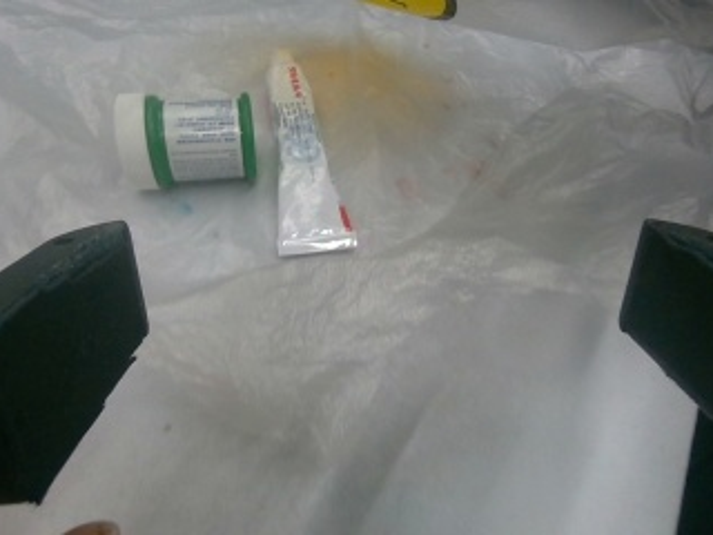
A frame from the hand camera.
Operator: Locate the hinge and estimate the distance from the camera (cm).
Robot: Not in the image.
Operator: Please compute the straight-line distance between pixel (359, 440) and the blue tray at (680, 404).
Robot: Not in frame.
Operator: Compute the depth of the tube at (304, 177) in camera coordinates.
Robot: 22.8 centimetres.
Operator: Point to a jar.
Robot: (186, 139)
